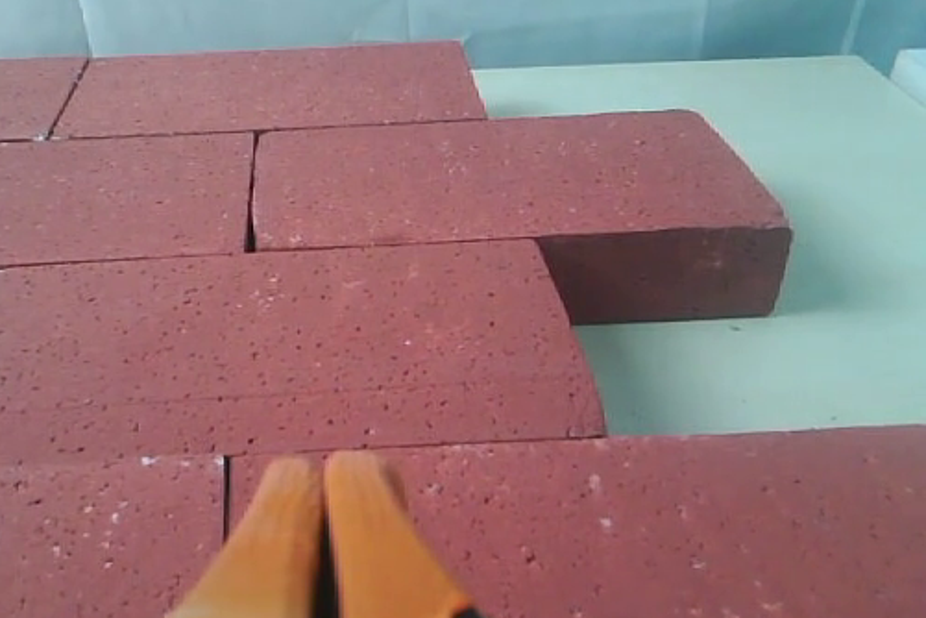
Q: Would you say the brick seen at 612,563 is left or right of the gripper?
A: Right, no doubt.
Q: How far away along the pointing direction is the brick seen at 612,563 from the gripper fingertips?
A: Roughly 11.0 cm ahead of the tips.
